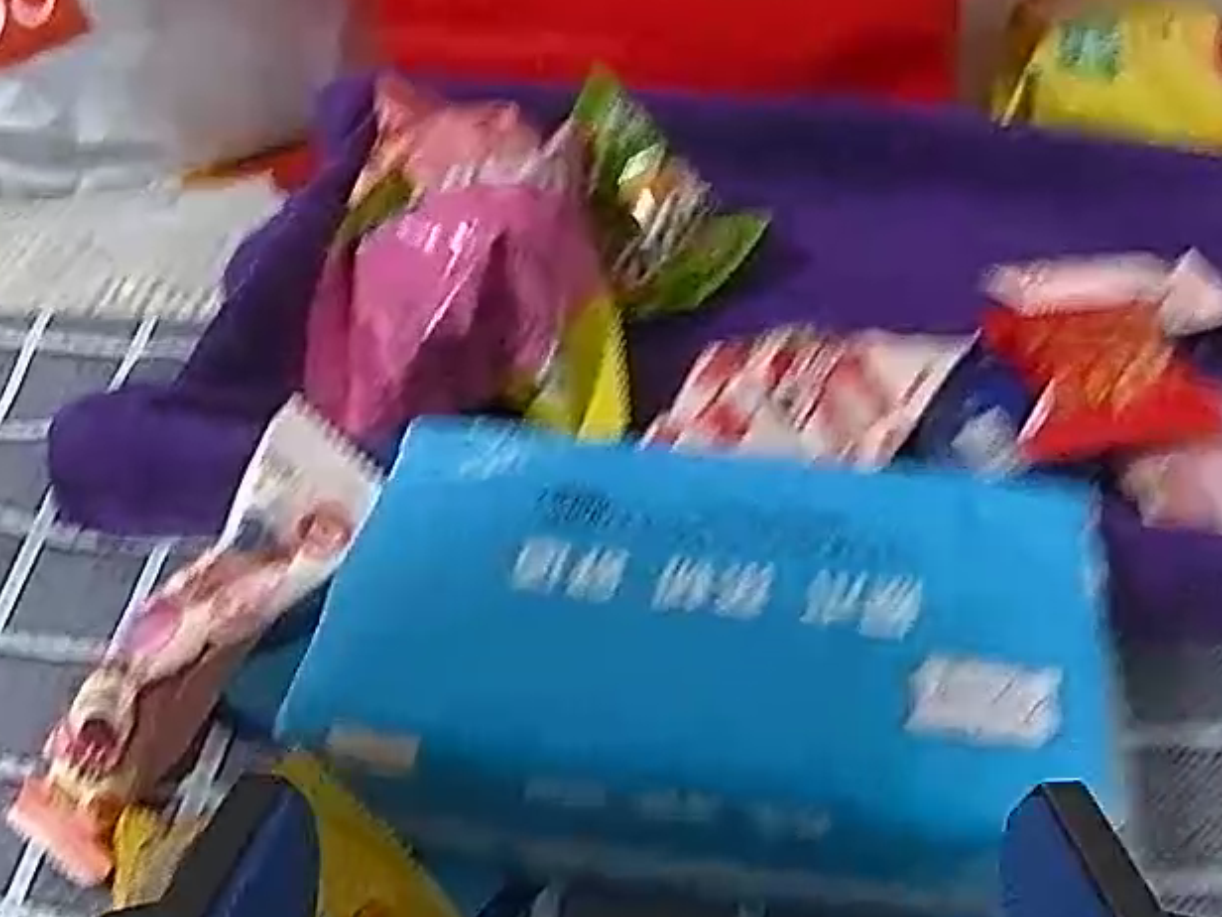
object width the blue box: 0.089 m
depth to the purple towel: 0.429 m
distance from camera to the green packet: 0.375 m
